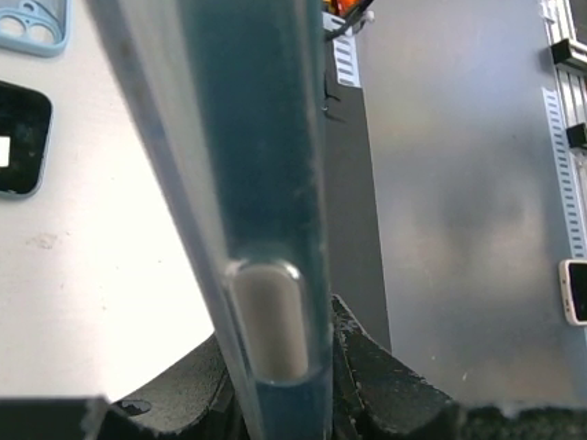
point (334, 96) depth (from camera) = 49.9 cm
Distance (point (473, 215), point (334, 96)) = 20.4 cm
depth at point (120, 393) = 33.2 cm
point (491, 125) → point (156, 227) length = 43.5 cm
